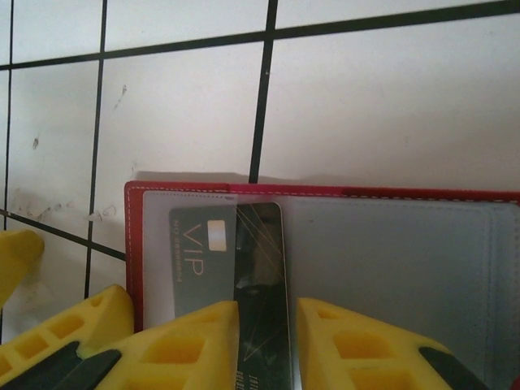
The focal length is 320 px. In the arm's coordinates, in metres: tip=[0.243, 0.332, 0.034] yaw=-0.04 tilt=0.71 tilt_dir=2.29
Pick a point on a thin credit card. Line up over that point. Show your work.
Thin credit card: at (226, 247)
Spot straight below the gripper: (293, 301)
Error right in the image ≈ -0.026 m
Error up in the image ≈ 0.018 m
Image right, in the arm's axes = (cos(yaw), sin(yaw)) = (cos(-0.04), sin(-0.04)) = (0.999, -0.040)
Image up, in the arm's axes = (-sin(yaw), cos(yaw)) = (0.040, 0.999)
Move = error right × image right + error up × image up = -0.026 × (0.999, -0.040) + 0.018 × (0.040, 0.999) = (-0.025, 0.019) m
Target = tip + move = (0.243, 0.332) + (-0.025, 0.019) = (0.218, 0.351) m
Distance to move = √((-0.025)² + 0.019²) = 0.031 m
Lined up to begin with (within 0.02 m)? 0.031 ≥ 0.02, so no
